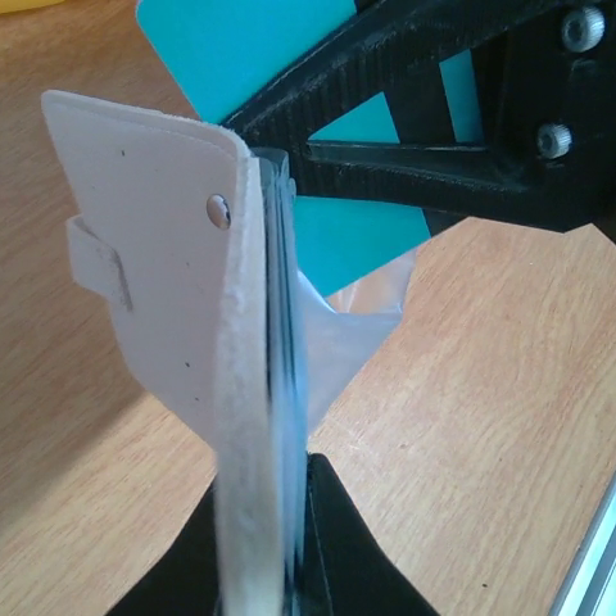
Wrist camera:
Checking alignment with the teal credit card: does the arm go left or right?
left
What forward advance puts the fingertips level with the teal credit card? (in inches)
1.3
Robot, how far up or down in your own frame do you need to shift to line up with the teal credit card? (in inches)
up by 2.9
